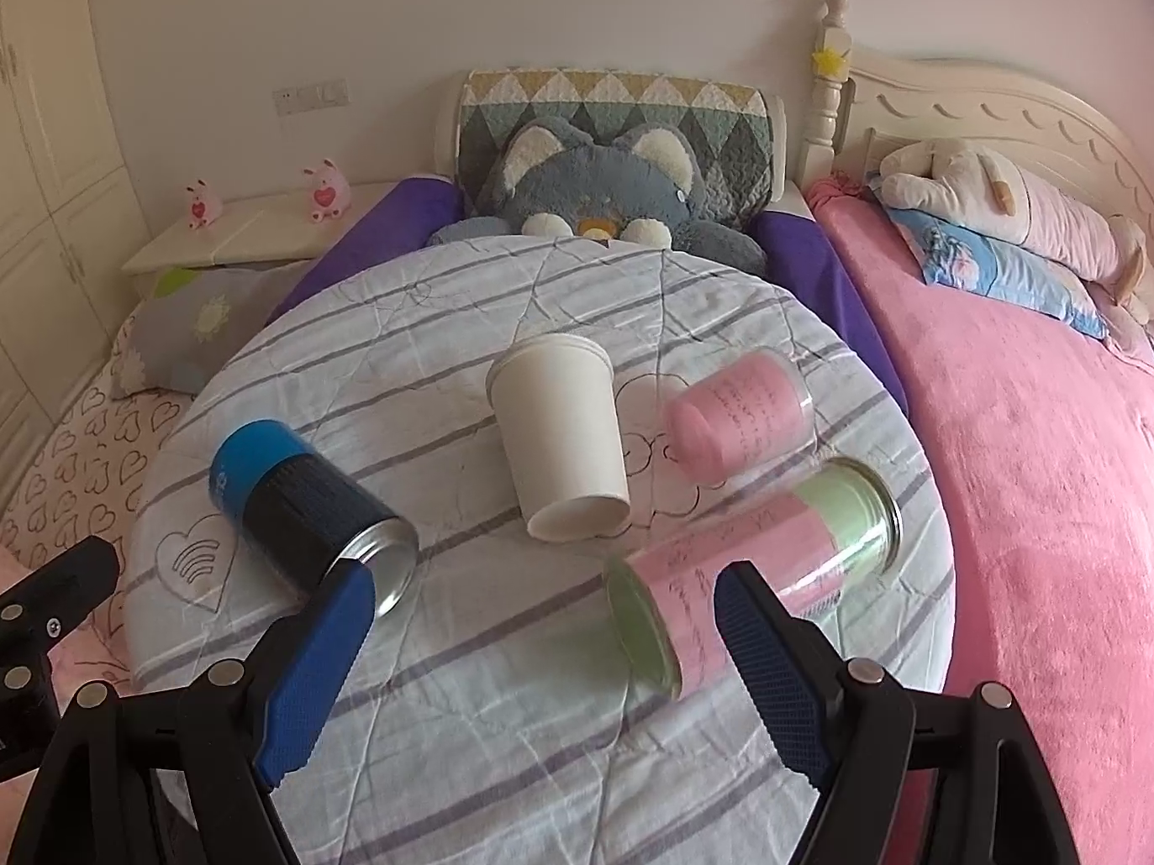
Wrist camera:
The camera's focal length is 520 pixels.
[request] In pixel coordinates where y counts downward from the top row, which of the grey plush bear at column 637, row 188 or the white paper cup at column 549, row 390 has the larger y value?
[reply] The white paper cup
[request] First claim: the grey plush bear at column 637, row 188 is closer to the camera than the white paper cup at column 549, row 390. Second claim: the white paper cup at column 549, row 390 is closer to the camera than the grey plush bear at column 637, row 188. Which should be accepted, the first claim or the second claim?
[reply] The second claim
[request] Placing cropped thumbnails of the white paper cup at column 549, row 390 and the pink bottle at column 750, row 412 side by side in their original left-to-right order, which would be at the right end, the pink bottle at column 750, row 412 or the white paper cup at column 549, row 390?
[reply] The pink bottle
[request] Scanning the picture right to left like Arabic text, which would you reach first, the pink bottle at column 750, row 412 or the white paper cup at column 549, row 390?
[reply] The pink bottle
